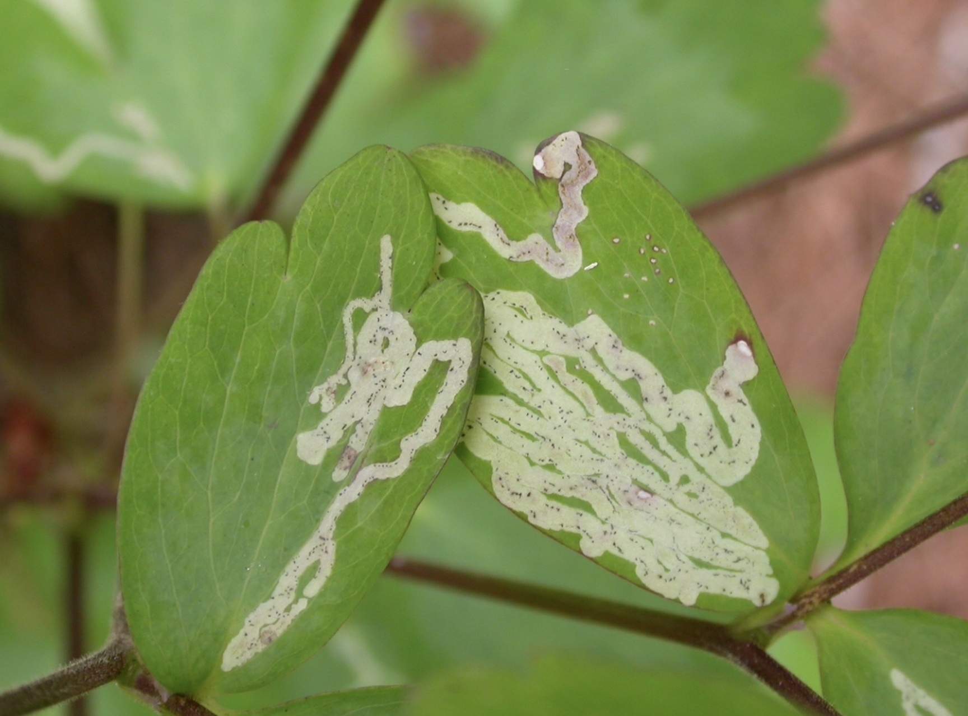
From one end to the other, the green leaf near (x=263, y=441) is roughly 1.2 in.
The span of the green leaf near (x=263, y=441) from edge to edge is 0.6 in.
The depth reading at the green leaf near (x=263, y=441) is 2.8 in.
